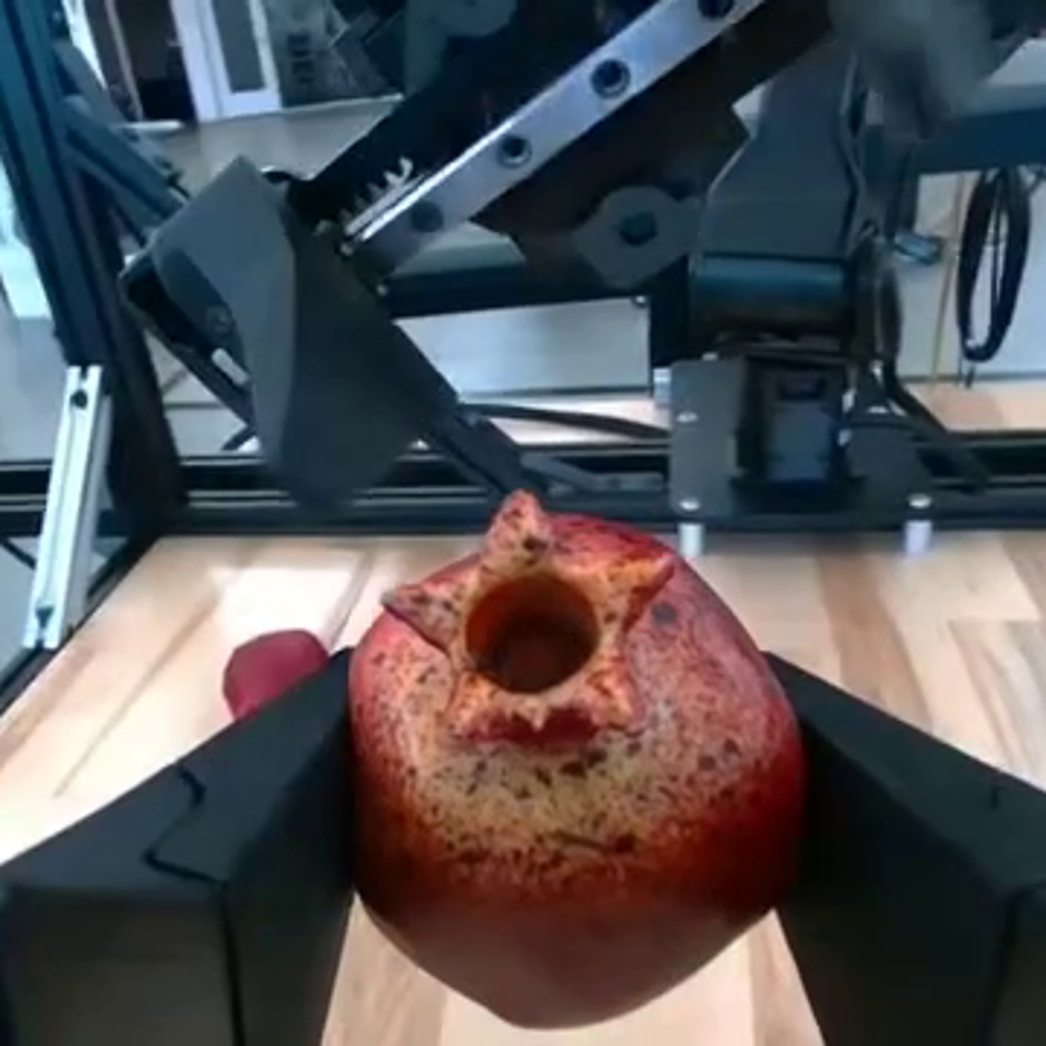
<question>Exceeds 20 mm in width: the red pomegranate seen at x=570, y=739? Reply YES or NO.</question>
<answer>YES</answer>
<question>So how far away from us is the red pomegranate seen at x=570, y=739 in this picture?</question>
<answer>around 7.8 cm</answer>
